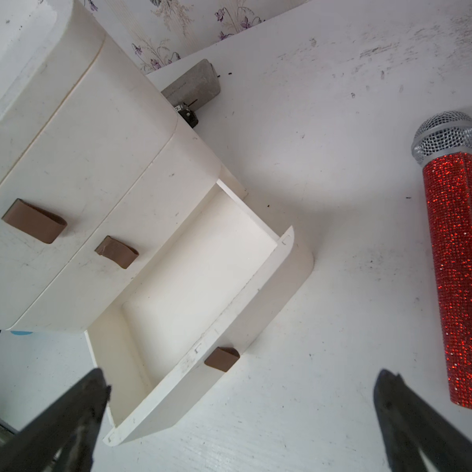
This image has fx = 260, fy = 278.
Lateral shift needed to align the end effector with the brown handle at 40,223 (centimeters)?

15.6 cm to the left to line up with the brown handle at 40,223.

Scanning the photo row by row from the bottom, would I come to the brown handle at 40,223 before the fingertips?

No.

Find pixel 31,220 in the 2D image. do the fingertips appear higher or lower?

The fingertips are lower in the 2D image.

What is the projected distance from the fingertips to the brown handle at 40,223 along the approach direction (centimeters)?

About 12.6 cm.

